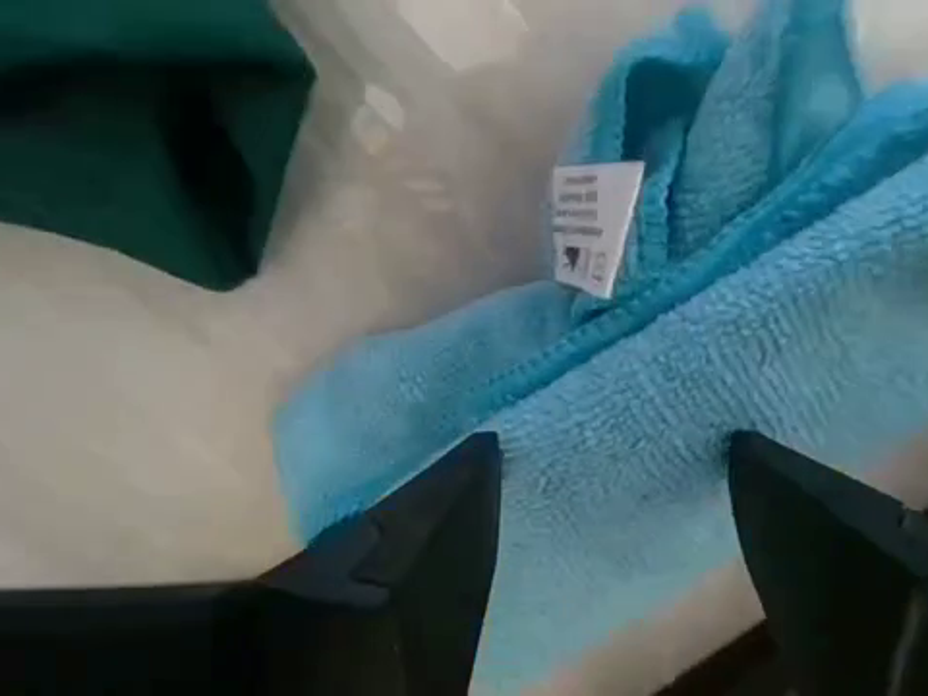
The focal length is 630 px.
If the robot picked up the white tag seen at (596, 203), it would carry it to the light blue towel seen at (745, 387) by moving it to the right in the frame.
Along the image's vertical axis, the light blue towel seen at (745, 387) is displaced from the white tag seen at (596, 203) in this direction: down.
